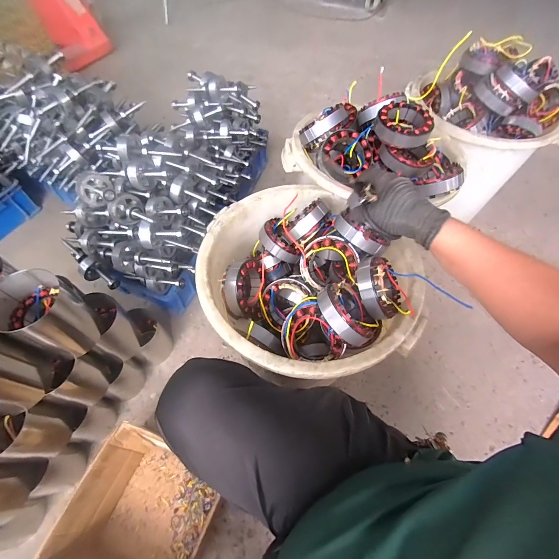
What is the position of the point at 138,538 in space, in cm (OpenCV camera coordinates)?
(-33.0, 60.5, 70.1)

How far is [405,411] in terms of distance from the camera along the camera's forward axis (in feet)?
2.861

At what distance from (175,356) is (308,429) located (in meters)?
0.611

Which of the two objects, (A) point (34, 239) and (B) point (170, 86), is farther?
(B) point (170, 86)

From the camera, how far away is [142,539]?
70.0 centimetres

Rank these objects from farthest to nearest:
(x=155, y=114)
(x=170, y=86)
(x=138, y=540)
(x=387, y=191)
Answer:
(x=170, y=86) → (x=155, y=114) → (x=138, y=540) → (x=387, y=191)

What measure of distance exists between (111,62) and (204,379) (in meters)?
2.347

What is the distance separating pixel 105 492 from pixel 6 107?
4.445ft

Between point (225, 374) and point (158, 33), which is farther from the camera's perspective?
point (158, 33)

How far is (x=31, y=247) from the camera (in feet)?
4.031

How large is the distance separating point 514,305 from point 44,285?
778mm

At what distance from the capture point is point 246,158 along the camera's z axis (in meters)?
1.218

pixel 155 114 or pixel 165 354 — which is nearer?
pixel 165 354

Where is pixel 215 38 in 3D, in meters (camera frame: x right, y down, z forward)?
(-0.441, -1.660, 2.068)

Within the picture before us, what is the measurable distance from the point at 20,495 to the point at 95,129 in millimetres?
989

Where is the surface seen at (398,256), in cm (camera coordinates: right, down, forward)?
(24.7, -4.8, 62.3)

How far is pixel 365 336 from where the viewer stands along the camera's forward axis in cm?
49.5

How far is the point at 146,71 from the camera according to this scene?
190.5 cm

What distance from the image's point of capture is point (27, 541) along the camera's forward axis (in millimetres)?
702

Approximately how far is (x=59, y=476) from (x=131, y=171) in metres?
0.779

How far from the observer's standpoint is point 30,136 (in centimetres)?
99.0

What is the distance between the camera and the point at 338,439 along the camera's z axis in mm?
444

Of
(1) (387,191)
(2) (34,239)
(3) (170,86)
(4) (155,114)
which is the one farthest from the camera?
(3) (170,86)
